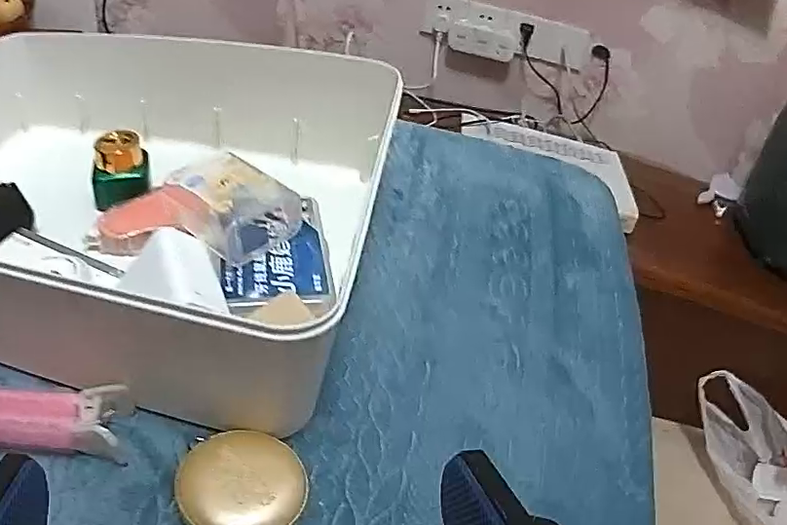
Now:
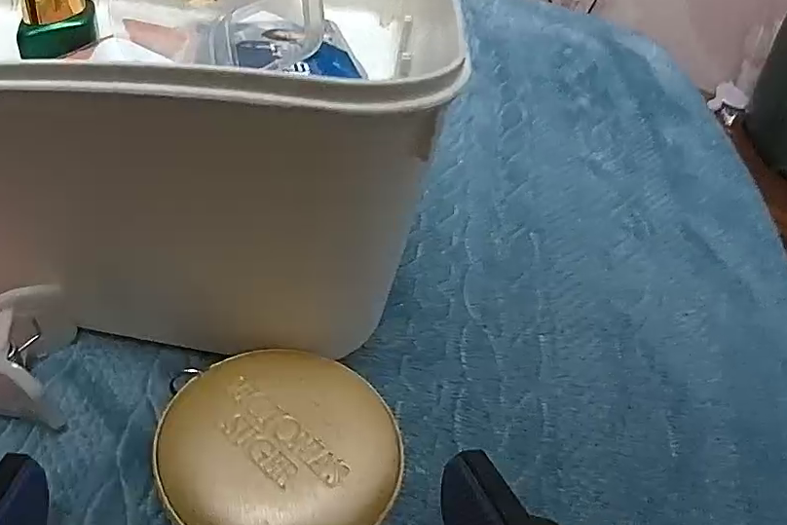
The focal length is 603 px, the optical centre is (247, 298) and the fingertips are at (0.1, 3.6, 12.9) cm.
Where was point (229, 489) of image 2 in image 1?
[213, 502]
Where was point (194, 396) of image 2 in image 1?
[200, 453]
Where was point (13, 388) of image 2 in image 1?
[101, 440]
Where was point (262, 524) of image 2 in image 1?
[228, 520]
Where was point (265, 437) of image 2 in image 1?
[235, 477]
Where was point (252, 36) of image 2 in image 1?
[256, 217]
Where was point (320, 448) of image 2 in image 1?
[262, 486]
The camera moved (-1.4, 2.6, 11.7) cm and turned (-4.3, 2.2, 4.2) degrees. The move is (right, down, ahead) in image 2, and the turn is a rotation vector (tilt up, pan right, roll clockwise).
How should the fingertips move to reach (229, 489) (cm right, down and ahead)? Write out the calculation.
Match in image 1: (213, 502)
Lens distortion: too large to triangulate
Depth ≈ 11.4 cm
Right of the camera = (x − centre x) × depth / focal length = (229 − 247) × 11.4 / 603 = -0.3 cm
Down from the camera = (y − centre y) × depth / focal length = (489 − 298) × 11.4 / 603 = 3.6 cm
From the fingertips = (right, down, depth) − fingertips = (-0.3, 3.6, 11.4) − (0.1, 3.6, 12.9) = (-0.4, 0.0, -1.5) cm
Would closing now pinch that exact spot? yes
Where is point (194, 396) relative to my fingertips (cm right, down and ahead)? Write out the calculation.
Match in image 1: (200, 453)
Lens distortion: too large to triangulate
Depth ≈ 12.9 cm
Right of the camera = (x − centre x) × depth / focal length = (194 − 247) × 12.9 / 603 = -1.1 cm
Down from the camera = (y − centre y) × depth / focal length = (396 − 298) × 12.9 / 603 = 2.1 cm
From the fingertips = (right, down, depth) − fingertips = (-1.1, 2.1, 12.9) − (0.1, 3.6, 12.9) = (-1.2, -1.5, 0.0) cm
Would closing now pinch that exact spot? maybe
